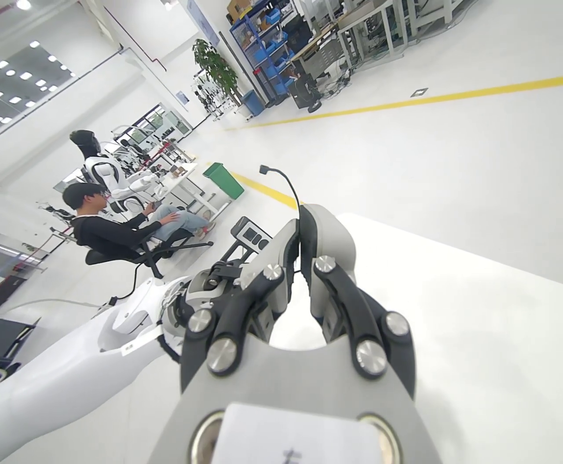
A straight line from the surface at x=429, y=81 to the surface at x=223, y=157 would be three hundred sixty-seven centimetres long.
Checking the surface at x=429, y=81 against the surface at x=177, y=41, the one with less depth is the surface at x=429, y=81.
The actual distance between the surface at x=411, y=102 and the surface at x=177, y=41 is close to six hundred seven centimetres.
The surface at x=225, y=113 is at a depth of five hundred ninety-two centimetres.
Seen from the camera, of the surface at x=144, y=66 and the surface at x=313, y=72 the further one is the surface at x=144, y=66.
